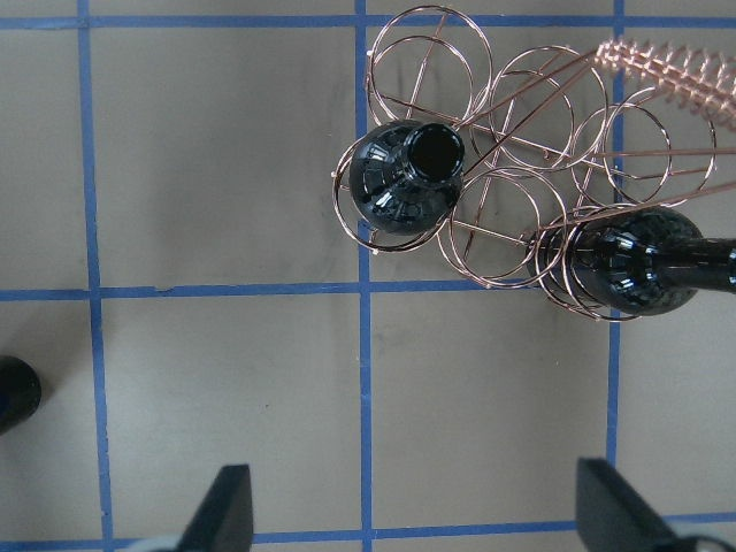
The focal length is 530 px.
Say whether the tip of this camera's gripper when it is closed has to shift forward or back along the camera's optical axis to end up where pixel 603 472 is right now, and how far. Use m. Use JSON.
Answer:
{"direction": "back", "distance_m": 0.026}

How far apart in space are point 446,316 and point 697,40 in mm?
343

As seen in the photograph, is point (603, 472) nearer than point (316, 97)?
Yes

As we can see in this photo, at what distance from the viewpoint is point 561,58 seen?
1.582 ft

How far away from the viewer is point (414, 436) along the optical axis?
19.84 inches

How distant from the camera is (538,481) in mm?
513

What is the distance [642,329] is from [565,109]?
0.720 ft

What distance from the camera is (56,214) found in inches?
18.65

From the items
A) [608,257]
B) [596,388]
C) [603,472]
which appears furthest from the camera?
[596,388]

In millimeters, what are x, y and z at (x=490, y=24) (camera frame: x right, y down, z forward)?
(104, -223, 478)

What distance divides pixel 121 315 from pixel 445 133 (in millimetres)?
376

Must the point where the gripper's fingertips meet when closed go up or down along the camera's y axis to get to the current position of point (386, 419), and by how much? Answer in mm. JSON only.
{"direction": "down", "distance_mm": 78}

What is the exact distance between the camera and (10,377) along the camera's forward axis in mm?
448

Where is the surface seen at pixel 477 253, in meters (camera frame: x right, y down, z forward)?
(0.095, -0.018, 0.493)

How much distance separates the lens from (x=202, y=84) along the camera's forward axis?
47.0cm

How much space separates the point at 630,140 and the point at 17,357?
596mm

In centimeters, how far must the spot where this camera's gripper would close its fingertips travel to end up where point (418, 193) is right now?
18.0

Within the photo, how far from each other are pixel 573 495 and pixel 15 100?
0.630m

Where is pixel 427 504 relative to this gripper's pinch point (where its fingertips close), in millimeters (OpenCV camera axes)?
(39, 162, 350)

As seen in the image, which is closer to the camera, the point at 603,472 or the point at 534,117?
the point at 603,472

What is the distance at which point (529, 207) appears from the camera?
0.492 m

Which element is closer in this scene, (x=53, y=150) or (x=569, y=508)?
(x=53, y=150)

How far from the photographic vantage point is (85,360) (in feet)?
1.592

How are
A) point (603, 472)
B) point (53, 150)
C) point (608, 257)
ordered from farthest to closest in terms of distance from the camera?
point (53, 150) → point (608, 257) → point (603, 472)

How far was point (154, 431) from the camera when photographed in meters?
0.493

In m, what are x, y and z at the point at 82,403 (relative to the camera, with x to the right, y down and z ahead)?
(-0.270, 0.120, 0.488)

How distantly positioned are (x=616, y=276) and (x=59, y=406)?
0.484 m
